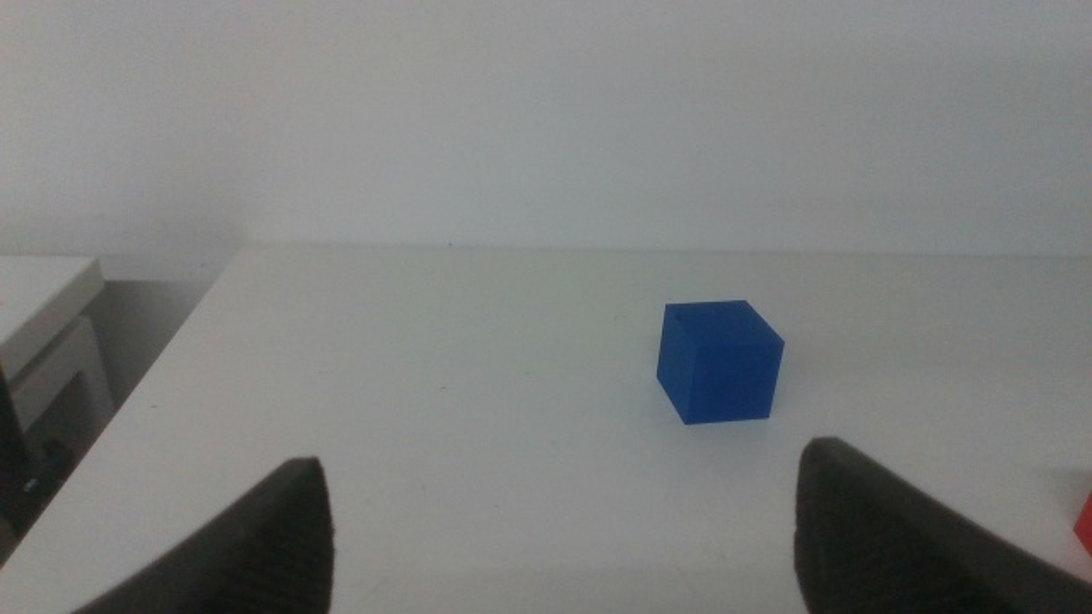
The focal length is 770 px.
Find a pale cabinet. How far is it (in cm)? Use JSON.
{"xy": [43, 324], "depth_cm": 55.8}
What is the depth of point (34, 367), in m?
0.564
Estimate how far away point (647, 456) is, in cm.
42.1
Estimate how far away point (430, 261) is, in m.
0.648
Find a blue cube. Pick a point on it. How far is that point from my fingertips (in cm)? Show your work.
Where the fingertips would meet: pixel (571, 508), depth ≈ 11.9 cm
Blue cube: pixel (720, 360), depth ≈ 42.2 cm
Forward = object depth - fingertip depth = 42.2 - 11.9 = 30.3 cm
Right of the fingertips ≈ 9.2 cm
Down from the fingertips ≈ -0.2 cm
Straight-line distance = √(forward² + right² + down²) = √(30.3² + 9.2² + (-0.2)²) = 31.7 cm
